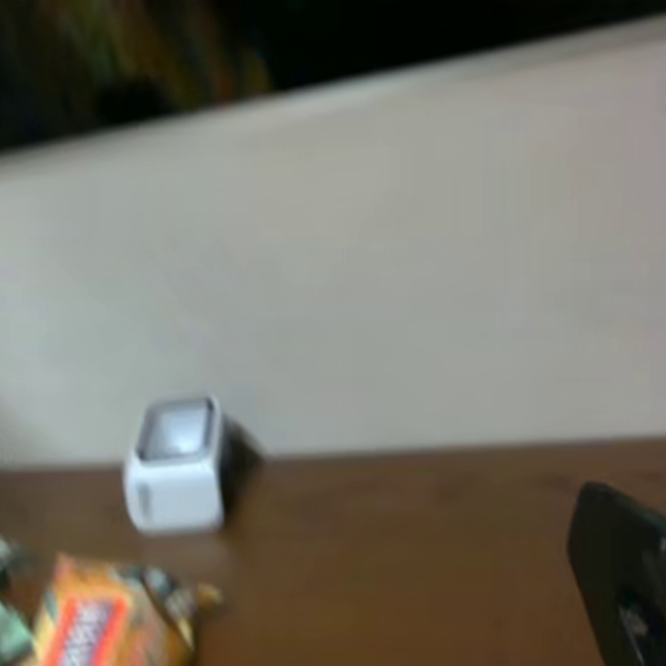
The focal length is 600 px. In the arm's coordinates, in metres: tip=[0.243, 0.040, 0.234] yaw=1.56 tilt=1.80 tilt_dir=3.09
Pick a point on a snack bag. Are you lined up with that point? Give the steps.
Snack bag: pixel (119, 611)
Spot straight below the gripper: below the image
Error right in the image ≈ -0.120 m
Error up in the image ≈ 0.248 m
Image right, in the arm's axes = (cos(yaw), sin(yaw)) = (cos(1.56), sin(1.56)) = (0.011, 1.000)
Image up, in the arm's axes = (-sin(yaw), cos(yaw)) = (-1.000, 0.011)
Move = error right * image right + error up * image up = -0.120 * (0.011, 1.000) + 0.248 * (-1.000, 0.011) = (-0.249, -0.117) m
Goal = tip + move = (0.243, 0.040) + (-0.249, -0.117) = (-0.006, -0.077) m
Distance to move = sqrt((-0.249)^2 + (-0.117)^2) = 0.275 m
Lined up (within 0.02 m)? 0.275 >= 0.02, so no
